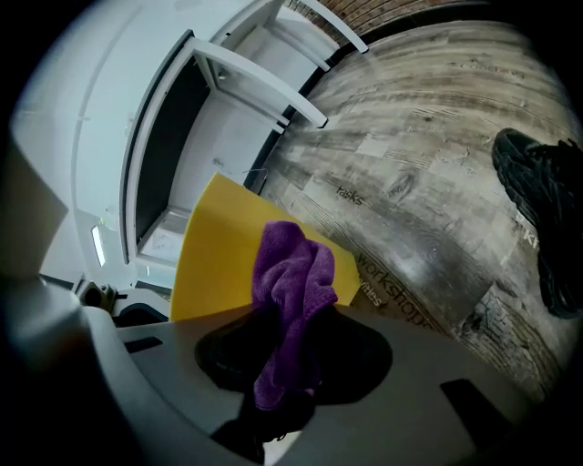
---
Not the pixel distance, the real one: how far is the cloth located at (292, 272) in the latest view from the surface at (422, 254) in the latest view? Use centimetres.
Approx. 22.7 cm

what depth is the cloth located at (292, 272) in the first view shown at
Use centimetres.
Approx. 10.2 cm

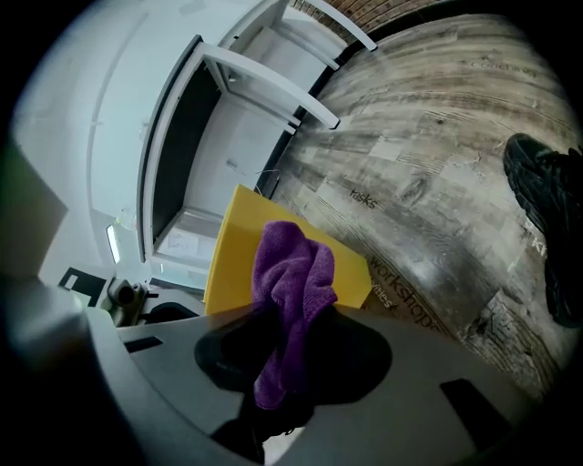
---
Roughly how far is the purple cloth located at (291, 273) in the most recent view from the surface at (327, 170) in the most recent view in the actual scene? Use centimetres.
Approx. 52.0 cm

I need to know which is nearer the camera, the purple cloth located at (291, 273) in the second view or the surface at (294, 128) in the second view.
The purple cloth located at (291, 273) in the second view

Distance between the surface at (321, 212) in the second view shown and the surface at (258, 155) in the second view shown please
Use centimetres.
Approx. 103.8 cm

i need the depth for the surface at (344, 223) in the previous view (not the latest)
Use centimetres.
Approx. 33.4 cm

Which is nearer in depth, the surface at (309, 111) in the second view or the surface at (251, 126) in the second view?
The surface at (309, 111) in the second view

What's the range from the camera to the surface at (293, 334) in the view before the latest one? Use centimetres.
Approx. 8.9 cm

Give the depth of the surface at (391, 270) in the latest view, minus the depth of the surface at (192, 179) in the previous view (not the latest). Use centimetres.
-80.5 cm

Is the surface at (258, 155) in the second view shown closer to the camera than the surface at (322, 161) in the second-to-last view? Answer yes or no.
No

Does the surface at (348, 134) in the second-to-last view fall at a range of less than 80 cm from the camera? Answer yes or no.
Yes

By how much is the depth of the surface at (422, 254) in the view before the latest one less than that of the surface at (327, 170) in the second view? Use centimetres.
33.4 cm

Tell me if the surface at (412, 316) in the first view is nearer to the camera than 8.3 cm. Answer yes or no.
No

